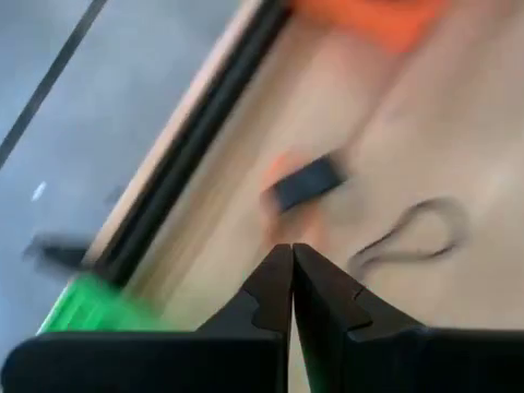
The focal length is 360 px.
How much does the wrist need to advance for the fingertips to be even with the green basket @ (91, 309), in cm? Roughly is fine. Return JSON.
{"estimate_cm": 8}

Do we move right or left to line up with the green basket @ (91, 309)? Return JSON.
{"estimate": "left"}

